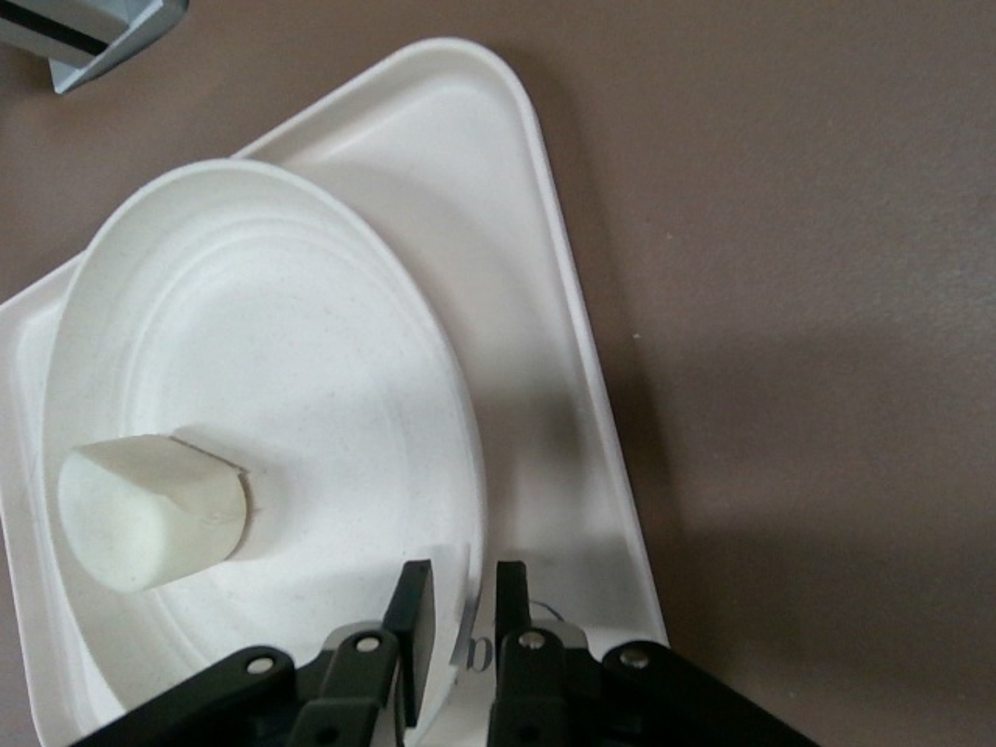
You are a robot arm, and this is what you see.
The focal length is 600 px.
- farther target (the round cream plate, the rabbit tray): round cream plate
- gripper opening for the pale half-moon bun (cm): 6
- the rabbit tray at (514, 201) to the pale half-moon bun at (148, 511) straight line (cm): 15
